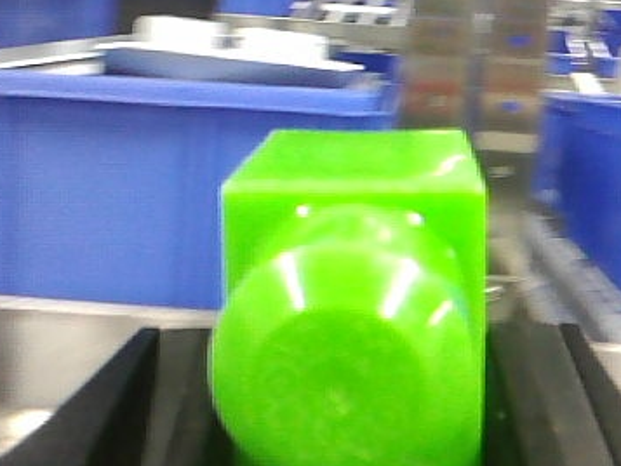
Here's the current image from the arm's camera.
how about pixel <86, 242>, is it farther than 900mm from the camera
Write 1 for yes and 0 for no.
0

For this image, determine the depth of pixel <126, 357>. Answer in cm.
Approximately 10.6cm.

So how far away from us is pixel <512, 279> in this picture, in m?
Approximately 0.629m.

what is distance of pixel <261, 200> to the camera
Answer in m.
Approximately 0.100m.

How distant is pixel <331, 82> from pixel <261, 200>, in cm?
Approximately 45.9cm.

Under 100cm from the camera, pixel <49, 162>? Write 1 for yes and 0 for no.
1

